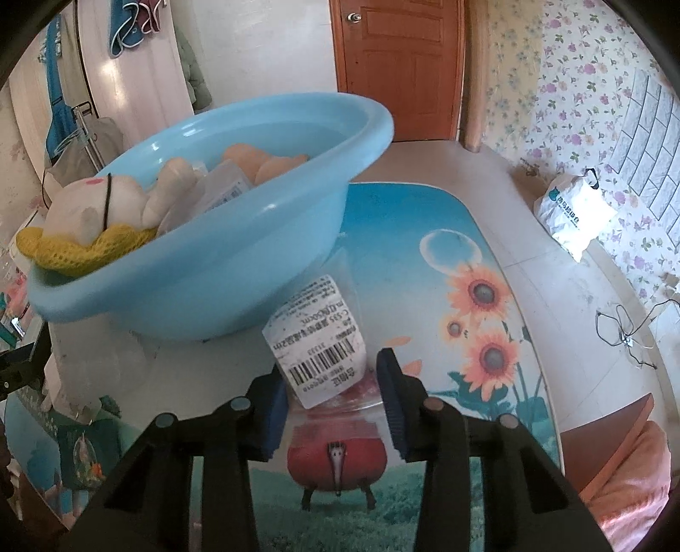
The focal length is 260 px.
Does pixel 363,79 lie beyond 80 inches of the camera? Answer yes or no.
No.
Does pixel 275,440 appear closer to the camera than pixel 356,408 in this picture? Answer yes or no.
Yes.
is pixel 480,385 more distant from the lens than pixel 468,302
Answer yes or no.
No.
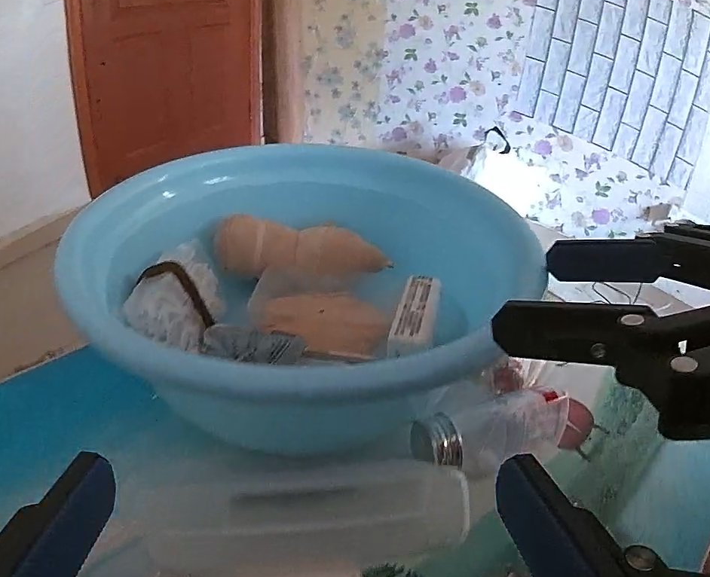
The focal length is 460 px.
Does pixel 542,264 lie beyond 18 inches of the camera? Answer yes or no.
No.
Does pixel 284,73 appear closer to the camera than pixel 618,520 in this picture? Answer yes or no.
No.
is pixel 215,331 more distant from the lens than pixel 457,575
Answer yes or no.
Yes.
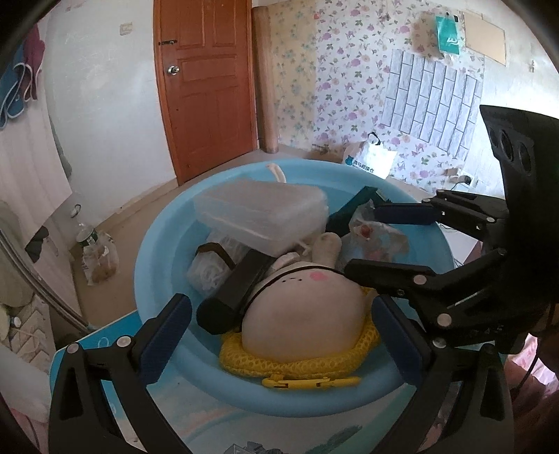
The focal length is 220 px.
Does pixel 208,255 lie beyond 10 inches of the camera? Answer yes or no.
No.
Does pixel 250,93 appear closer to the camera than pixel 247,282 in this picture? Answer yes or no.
No.
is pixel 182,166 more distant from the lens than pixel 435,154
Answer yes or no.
Yes.
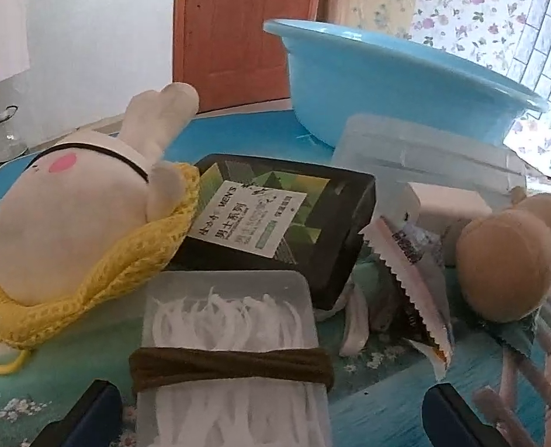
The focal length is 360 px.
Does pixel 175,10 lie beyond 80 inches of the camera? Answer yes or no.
No.
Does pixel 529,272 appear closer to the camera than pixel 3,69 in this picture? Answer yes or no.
Yes.
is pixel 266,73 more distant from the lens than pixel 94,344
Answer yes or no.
Yes.
